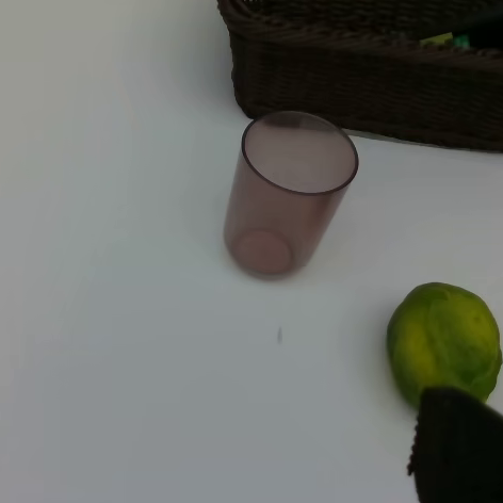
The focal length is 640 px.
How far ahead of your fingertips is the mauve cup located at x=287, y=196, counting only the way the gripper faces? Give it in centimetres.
23.7 centimetres.
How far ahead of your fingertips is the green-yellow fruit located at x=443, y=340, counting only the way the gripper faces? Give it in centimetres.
21.0 centimetres.
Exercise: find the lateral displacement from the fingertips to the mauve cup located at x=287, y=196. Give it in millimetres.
Right by 54 millimetres.
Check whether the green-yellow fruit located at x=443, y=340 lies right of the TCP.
Yes.
